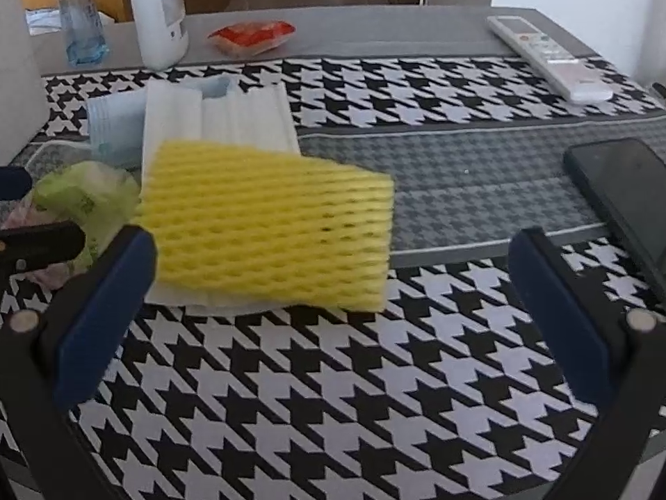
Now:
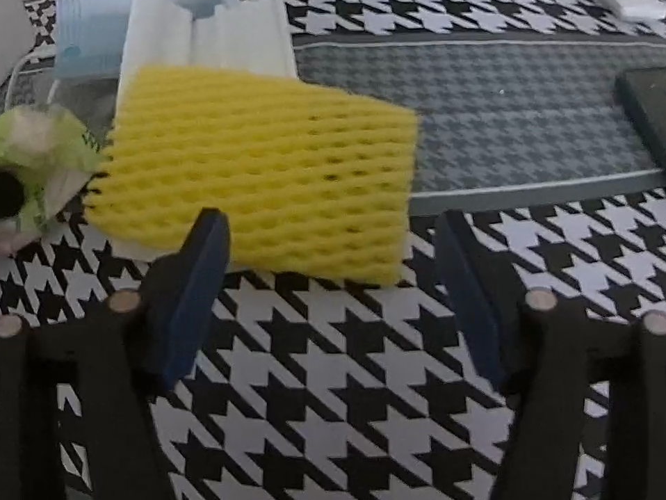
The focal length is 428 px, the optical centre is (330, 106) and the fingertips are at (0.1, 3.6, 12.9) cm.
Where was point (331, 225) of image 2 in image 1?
[327, 265]
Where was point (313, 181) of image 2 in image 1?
[312, 232]
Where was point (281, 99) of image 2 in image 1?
[284, 168]
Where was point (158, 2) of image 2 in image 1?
[170, 91]
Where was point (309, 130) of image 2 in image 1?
[307, 193]
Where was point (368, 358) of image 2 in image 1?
[370, 373]
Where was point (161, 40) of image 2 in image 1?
[176, 124]
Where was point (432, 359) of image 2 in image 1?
[421, 371]
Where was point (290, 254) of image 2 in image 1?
[296, 287]
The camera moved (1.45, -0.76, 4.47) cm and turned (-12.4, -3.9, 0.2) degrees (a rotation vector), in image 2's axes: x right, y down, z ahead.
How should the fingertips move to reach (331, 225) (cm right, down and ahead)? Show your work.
In image 1: (327, 265)
Lens distortion: too large to triangulate
Depth by eye ~ 13.4 cm
Right of the camera = (x - centre x) * depth / focal length = (331 - 330) * 13.4 / 428 = 0.0 cm
Down from the camera = (y - centre y) * depth / focal length = (225 - 106) * 13.4 / 428 = 3.7 cm
From the fingertips = (right, down, depth) - fingertips = (0.0, 3.7, 13.4) - (0.1, 3.6, 12.9) = (-0.1, 0.1, 0.5) cm
Between the fingers? yes
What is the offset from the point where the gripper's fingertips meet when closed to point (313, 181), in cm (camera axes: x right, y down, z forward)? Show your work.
In image 1: (312, 232)
Lens distortion: too large to triangulate
Depth by eye ~ 14.1 cm
Right of the camera = (x - centre x) * depth / focal length = (313 - 330) * 14.1 / 428 = -0.6 cm
Down from the camera = (y - centre y) * depth / focal length = (181 - 106) * 14.1 / 428 = 2.5 cm
From the fingertips = (right, down, depth) - fingertips = (-0.6, 2.5, 14.1) - (0.1, 3.6, 12.9) = (-0.7, -1.1, 1.2) cm
Between the fingers? maybe
